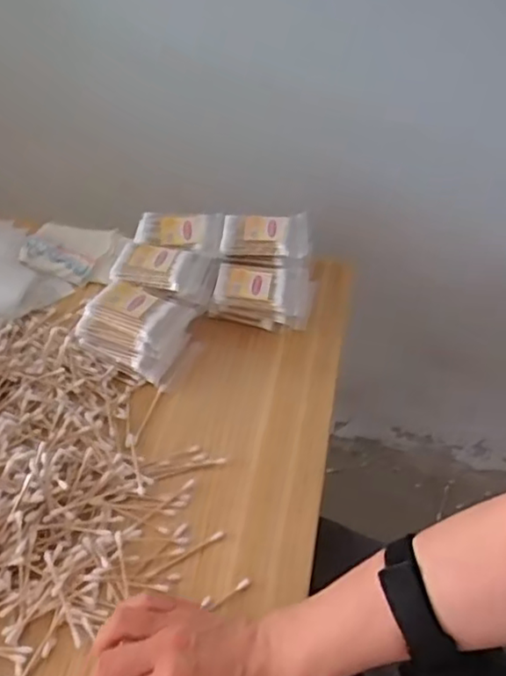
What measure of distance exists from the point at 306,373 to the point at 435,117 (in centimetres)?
24.8

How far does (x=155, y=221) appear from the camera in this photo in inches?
24.40

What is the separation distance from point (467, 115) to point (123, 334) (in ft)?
1.081

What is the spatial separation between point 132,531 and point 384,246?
15.16 inches

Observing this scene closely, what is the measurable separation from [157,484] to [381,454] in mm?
552

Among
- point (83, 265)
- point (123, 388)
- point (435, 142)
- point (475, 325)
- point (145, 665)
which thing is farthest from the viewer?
point (475, 325)

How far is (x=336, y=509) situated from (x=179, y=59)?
76.9 centimetres

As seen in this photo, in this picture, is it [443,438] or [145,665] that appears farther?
[443,438]

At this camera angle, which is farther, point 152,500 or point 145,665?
point 152,500

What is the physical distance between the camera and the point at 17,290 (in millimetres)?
641

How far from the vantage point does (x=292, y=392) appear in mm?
578

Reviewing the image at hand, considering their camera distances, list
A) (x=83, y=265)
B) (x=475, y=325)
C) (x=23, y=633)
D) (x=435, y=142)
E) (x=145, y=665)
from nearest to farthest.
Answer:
(x=145, y=665), (x=23, y=633), (x=435, y=142), (x=83, y=265), (x=475, y=325)

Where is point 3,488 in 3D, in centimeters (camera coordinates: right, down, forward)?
(-18.6, 11.2, 47.8)

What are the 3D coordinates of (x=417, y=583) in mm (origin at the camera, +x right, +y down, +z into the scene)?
(95, 141, 373)

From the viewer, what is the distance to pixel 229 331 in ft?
2.019

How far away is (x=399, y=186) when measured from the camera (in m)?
0.577

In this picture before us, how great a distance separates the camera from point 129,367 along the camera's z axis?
578 millimetres

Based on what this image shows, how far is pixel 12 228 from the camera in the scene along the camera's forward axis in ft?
2.232

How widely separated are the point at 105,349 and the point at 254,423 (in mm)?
149

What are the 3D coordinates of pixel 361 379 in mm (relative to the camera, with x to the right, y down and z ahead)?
(153, 58, 905)

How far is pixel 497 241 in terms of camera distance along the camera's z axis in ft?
2.121

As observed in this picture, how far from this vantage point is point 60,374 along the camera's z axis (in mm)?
568

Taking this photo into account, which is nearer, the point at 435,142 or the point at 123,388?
the point at 435,142
